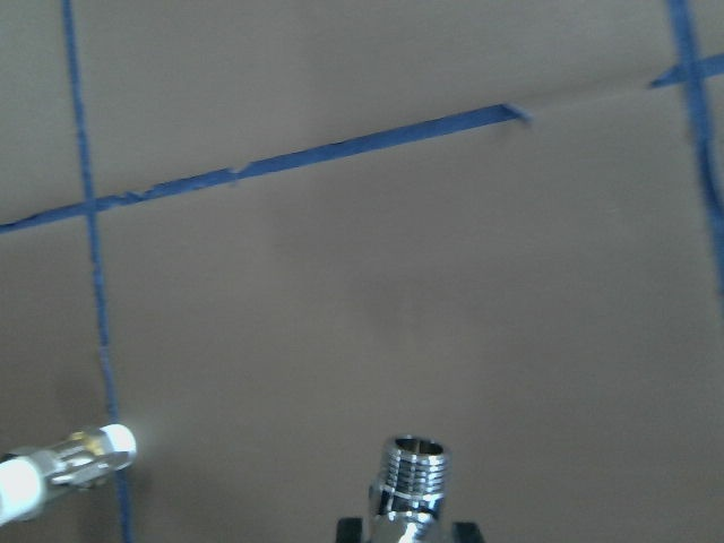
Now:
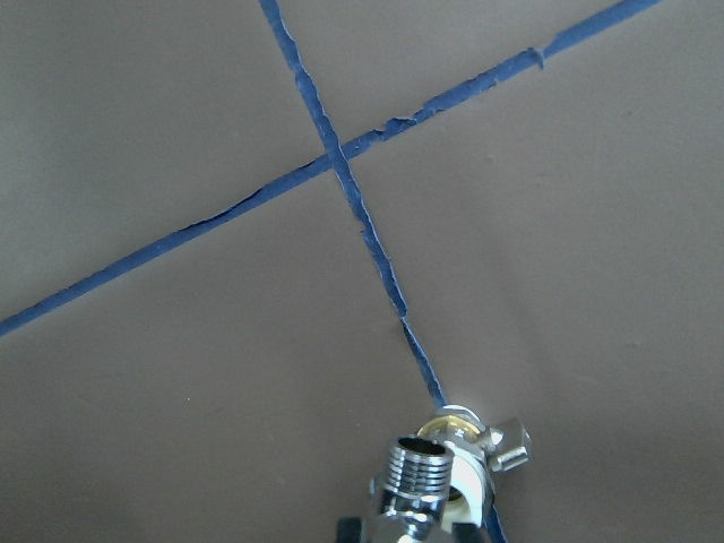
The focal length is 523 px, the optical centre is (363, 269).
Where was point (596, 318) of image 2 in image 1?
[222, 394]
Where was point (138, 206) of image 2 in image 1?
out of view
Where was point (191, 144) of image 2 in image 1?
[2, 163]
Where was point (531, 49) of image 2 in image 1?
[228, 169]
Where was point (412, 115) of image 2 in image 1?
[142, 193]
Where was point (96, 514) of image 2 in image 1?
out of view
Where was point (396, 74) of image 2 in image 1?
[140, 156]
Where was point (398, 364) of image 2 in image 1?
[92, 382]
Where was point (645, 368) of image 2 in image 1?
[243, 443]
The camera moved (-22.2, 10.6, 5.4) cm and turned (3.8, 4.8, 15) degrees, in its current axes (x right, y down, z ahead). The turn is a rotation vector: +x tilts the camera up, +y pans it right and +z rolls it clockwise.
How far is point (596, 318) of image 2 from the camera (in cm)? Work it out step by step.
In image 1: (222, 394)
Lens distortion: small
Corrected for the turn = (222, 394) rotated by (-3.8, -4.8, -15) degrees = (215, 474)
Shift in x = 215 - 596 = -381 px
Pixels from centre = 215 - 363 = -148 px
Depth = (focal length * move right - pixels from centre * move ahead) / shift = (523 * (-22.2) - (-148) * 5.4) / (-381) = (-11610.6 - (-799.2)) / (-381) = -10811.4 / (-381) = 28.4 cm
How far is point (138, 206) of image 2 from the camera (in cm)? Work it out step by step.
In image 1: out of view, so can't triangulate
Depth by eye: about 35.2 cm
